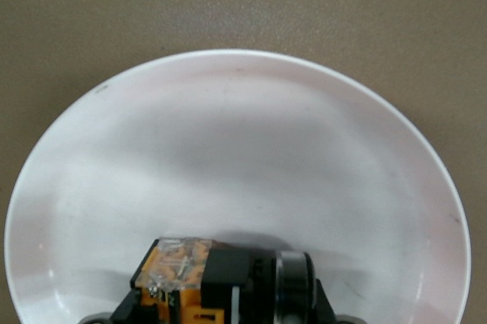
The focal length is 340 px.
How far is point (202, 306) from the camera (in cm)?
11.8
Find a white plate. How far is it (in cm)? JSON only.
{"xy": [243, 147], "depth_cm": 13.6}
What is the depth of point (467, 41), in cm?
12.6
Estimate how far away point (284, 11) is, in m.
0.125
